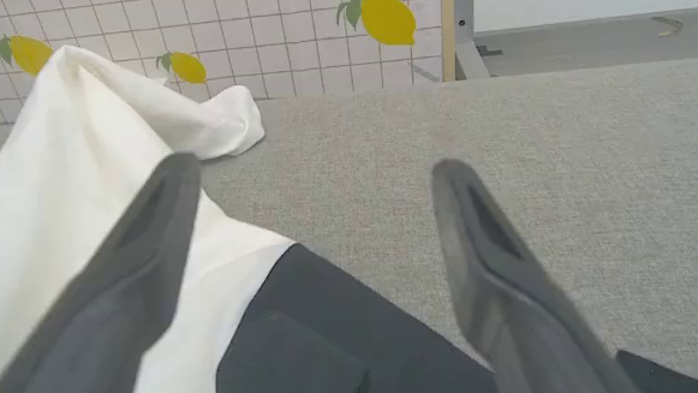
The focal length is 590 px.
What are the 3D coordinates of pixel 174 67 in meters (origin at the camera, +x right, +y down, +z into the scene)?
(-0.289, -0.211, 0.941)

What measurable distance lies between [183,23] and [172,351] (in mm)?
752

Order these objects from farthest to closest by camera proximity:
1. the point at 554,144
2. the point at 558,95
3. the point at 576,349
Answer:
the point at 558,95 → the point at 554,144 → the point at 576,349

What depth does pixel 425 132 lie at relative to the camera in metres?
0.370

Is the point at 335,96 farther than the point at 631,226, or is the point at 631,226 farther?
the point at 335,96

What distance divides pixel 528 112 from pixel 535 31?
0.809 metres

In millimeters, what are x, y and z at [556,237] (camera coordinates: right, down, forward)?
(95, 18, 286)

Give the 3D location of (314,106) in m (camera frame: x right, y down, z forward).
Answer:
(-0.025, -0.064, 0.418)

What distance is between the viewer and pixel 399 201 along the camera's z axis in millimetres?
317

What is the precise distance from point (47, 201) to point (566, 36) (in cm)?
106.1

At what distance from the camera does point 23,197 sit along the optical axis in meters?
0.245

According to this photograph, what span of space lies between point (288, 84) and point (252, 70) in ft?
0.209

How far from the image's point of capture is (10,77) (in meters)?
0.959

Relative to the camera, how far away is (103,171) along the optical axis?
0.291 m

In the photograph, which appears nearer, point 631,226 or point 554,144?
point 631,226

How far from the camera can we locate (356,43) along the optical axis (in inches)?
35.95

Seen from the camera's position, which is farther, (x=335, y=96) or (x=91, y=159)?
(x=335, y=96)

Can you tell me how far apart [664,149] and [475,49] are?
0.757 meters

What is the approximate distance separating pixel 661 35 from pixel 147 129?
1089 mm

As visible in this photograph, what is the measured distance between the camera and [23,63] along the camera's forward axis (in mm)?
933

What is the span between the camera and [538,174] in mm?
324

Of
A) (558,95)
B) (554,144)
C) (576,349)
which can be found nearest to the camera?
(576,349)

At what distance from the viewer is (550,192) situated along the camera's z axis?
312mm
